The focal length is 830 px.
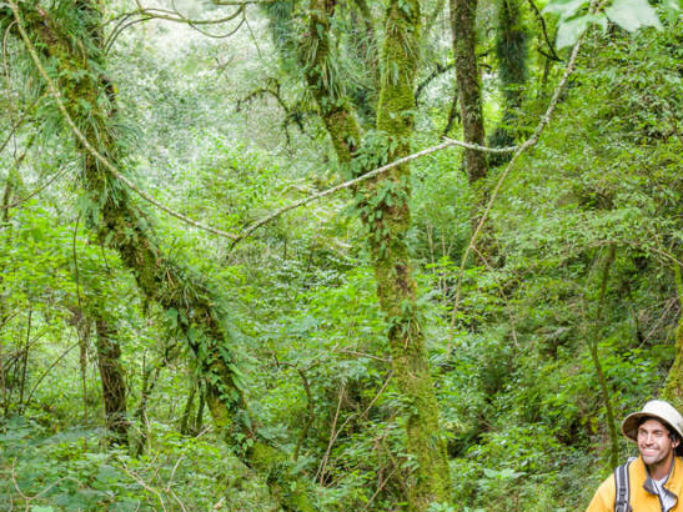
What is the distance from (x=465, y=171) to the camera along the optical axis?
50.9 feet

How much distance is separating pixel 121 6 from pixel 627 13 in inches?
449

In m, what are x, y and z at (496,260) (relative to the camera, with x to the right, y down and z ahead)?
(2.17, 0.07, 11.34)

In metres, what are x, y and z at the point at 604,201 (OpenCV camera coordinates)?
(2.92, -0.60, 8.92)

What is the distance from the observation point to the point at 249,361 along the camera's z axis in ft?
22.8

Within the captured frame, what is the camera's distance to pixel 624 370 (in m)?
9.03

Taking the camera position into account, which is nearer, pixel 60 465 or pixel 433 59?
pixel 60 465

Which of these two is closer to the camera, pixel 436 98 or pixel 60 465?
pixel 60 465

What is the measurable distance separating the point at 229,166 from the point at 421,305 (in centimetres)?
758

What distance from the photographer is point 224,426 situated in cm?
680

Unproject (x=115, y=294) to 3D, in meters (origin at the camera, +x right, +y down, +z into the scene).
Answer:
(-2.35, 0.46, 9.48)

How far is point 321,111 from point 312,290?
12.0 feet

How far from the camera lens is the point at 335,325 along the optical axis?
9.58 meters

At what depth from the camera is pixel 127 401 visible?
10.4 meters

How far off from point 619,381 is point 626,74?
11.2 ft

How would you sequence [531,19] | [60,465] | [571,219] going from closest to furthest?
[60,465] → [571,219] → [531,19]

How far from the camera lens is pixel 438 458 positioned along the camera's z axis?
7.41m

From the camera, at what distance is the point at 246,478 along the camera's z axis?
7503 mm

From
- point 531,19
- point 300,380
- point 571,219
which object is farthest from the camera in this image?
point 531,19

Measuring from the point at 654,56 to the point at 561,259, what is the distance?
229 cm

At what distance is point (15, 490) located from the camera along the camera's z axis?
5.42 meters

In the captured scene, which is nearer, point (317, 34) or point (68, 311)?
point (317, 34)

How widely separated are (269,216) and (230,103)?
19901 millimetres
